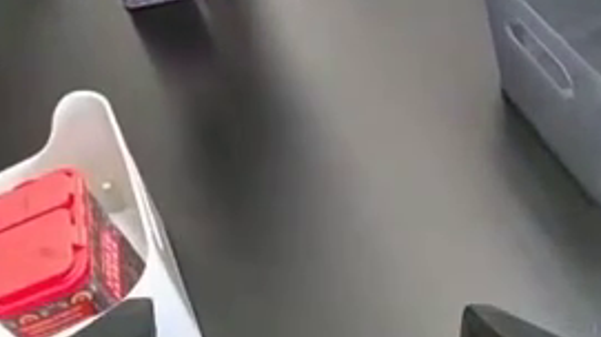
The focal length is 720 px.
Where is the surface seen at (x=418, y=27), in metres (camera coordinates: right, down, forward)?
(0.069, -0.084, 0.443)

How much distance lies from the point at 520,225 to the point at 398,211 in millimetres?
56

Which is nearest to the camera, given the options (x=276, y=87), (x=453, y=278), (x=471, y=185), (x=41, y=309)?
(x=41, y=309)

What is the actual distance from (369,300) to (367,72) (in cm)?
15.5

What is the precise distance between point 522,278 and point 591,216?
0.044 m

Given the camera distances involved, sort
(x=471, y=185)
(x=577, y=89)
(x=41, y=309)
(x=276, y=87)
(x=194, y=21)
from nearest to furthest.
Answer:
1. (x=41, y=309)
2. (x=577, y=89)
3. (x=471, y=185)
4. (x=276, y=87)
5. (x=194, y=21)

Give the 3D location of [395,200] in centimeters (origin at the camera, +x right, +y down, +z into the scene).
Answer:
(4.6, 1.6, 35.9)

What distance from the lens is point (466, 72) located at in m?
0.408

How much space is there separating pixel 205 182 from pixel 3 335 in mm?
134

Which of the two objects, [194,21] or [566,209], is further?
[194,21]

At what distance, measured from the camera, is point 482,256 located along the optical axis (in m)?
0.326

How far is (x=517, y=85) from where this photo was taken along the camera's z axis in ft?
1.199

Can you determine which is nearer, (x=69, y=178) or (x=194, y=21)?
(x=69, y=178)

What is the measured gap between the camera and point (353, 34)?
0.455 meters

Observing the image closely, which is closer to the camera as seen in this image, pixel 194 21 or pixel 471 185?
pixel 471 185

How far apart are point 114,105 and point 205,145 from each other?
86 mm

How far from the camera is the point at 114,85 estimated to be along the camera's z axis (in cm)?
48.2

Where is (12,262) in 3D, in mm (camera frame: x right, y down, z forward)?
(-113, 37, 272)

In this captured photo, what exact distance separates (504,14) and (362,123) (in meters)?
0.097

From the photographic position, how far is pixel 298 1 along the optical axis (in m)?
0.494

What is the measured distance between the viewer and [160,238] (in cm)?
30.8

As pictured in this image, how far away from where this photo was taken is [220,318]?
0.336m

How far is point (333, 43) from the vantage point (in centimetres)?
45.3
